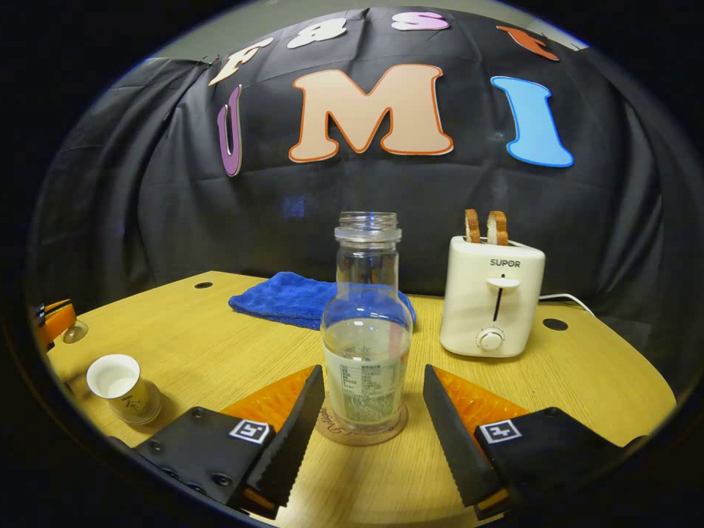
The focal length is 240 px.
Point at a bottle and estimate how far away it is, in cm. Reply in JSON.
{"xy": [366, 345], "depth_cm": 12.9}
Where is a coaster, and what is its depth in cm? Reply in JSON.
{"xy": [351, 438], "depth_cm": 15.7}
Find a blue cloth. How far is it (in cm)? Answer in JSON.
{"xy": [290, 301], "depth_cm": 43.3}
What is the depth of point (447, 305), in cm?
30.0
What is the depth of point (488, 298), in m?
0.259
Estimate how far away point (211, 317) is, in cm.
38.0
